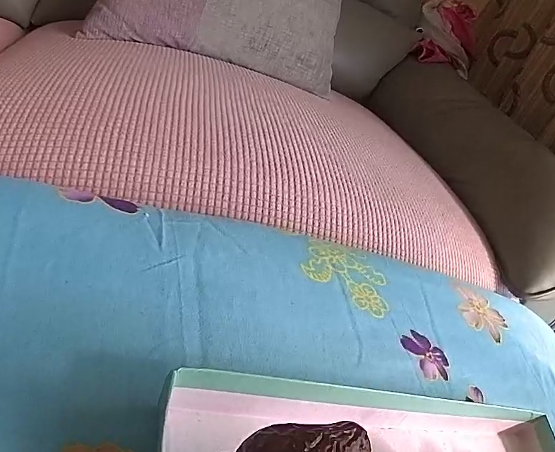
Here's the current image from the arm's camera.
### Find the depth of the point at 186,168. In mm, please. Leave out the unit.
376

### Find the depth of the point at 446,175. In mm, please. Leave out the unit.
701

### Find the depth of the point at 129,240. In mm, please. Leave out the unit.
263

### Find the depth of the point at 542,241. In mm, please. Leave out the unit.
548

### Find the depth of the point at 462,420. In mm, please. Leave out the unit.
248

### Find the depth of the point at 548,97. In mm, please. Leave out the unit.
936

